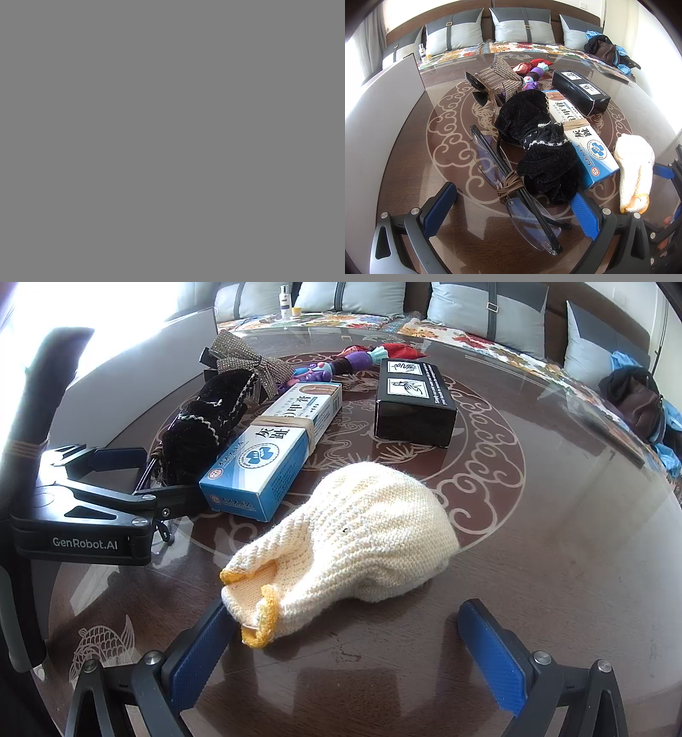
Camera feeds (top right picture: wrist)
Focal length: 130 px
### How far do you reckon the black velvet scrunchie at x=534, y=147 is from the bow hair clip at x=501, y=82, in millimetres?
77 millimetres

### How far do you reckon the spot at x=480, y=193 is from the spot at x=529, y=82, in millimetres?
174 millimetres

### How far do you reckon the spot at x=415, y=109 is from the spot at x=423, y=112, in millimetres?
38 millimetres

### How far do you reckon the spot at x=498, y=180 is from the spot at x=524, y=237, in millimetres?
58 millimetres

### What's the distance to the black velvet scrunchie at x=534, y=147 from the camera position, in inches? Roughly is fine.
3 inches

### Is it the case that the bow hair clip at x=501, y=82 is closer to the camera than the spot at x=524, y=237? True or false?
false

